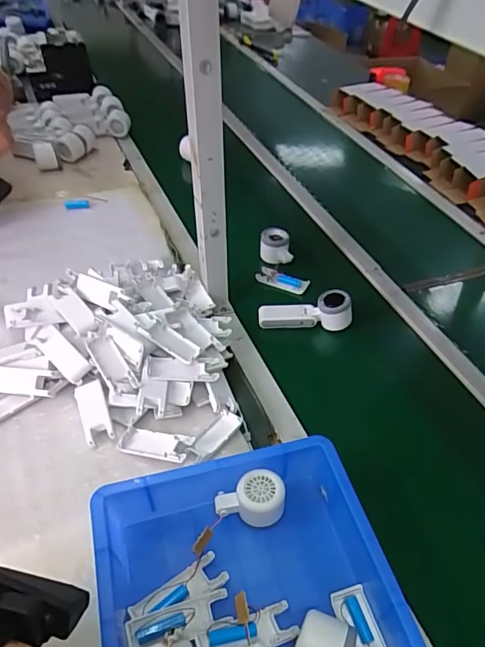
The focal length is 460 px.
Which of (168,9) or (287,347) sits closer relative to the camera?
(287,347)

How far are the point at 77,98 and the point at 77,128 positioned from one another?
0.20 meters

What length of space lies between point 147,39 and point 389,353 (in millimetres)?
2111

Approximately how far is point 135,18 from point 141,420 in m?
2.32

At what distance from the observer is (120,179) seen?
1.22 m

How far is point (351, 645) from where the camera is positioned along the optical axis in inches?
15.58

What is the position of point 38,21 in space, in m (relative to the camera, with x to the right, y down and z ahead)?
(-0.745, -1.089, 2.027)

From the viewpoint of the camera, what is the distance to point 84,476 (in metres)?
0.59

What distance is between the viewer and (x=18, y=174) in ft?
4.07

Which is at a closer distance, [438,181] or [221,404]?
[221,404]

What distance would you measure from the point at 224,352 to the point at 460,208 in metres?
0.86

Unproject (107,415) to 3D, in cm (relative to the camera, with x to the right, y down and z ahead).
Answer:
(-19.0, 13.5, 65.7)

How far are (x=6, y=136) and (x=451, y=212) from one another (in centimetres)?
104.8

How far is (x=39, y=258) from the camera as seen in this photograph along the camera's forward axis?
3.177 feet

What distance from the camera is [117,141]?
1.40 meters

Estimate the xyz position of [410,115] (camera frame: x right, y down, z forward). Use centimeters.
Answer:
(59.0, -70.1, 168.9)

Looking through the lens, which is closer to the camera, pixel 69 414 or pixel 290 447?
pixel 290 447

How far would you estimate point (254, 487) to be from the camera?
519 mm

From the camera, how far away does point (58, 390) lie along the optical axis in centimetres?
69.3

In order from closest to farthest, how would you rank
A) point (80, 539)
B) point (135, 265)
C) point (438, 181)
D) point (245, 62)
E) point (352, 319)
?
point (80, 539), point (352, 319), point (135, 265), point (438, 181), point (245, 62)

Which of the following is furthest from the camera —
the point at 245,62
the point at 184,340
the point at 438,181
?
the point at 245,62

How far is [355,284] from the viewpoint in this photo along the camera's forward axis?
0.95 metres

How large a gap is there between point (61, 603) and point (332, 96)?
187.2 centimetres
